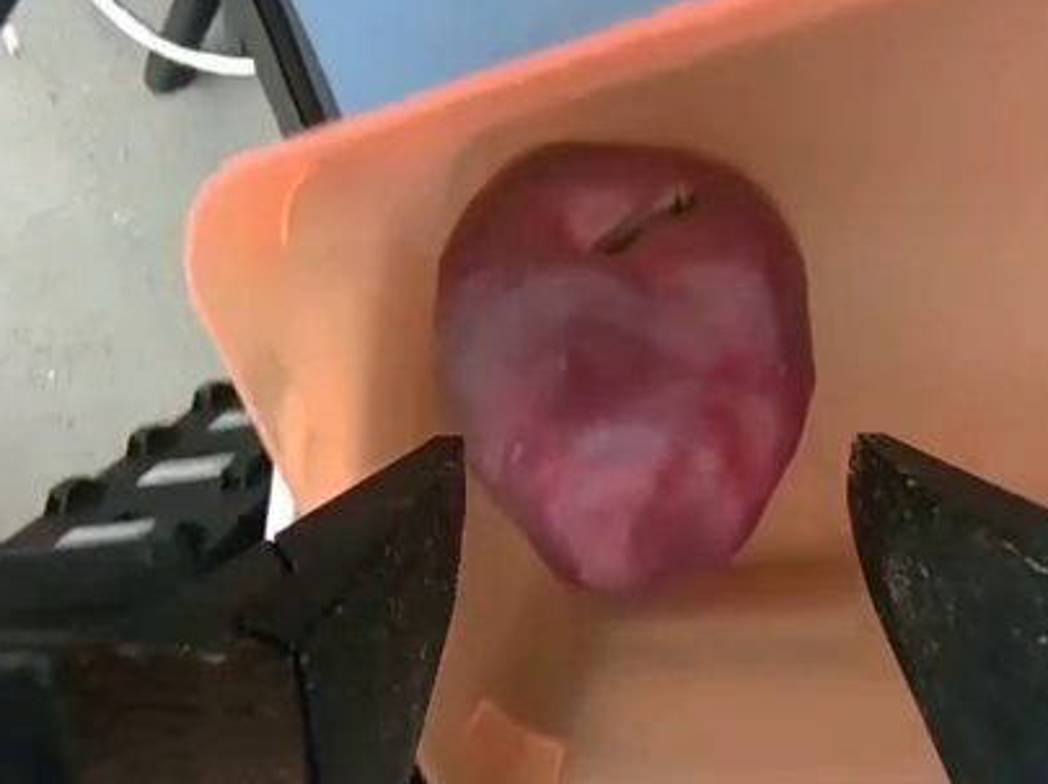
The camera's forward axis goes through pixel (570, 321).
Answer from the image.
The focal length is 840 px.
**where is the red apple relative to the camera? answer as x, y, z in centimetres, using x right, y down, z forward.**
(0.8, 0.9, 13.7)

